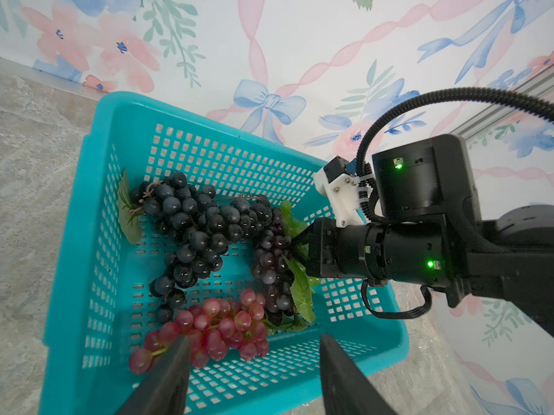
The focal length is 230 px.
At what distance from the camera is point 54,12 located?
0.25 meters

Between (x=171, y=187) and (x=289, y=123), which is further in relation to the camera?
(x=289, y=123)

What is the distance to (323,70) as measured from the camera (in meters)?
0.41

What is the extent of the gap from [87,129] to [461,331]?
2.774 feet

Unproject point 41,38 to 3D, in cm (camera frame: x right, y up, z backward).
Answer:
(-28.8, 19.4, -26.2)

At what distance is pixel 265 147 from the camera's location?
0.994 feet

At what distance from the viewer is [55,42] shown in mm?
270

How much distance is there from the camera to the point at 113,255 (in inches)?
7.75

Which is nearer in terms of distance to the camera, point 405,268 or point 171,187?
point 405,268

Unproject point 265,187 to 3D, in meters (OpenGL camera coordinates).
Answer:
(-0.020, 0.028, -0.357)

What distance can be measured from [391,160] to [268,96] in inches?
11.13

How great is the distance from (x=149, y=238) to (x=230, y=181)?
12.5cm

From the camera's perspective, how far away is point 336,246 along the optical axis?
274 millimetres

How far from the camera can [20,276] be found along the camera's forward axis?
0.18 metres

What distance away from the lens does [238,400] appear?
15.6 cm

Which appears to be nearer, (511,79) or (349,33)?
(349,33)

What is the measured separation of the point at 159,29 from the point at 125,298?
0.31 meters

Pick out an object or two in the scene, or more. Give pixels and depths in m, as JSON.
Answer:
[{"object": "blue-black grapes", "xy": [195, 229], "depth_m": 0.225}]
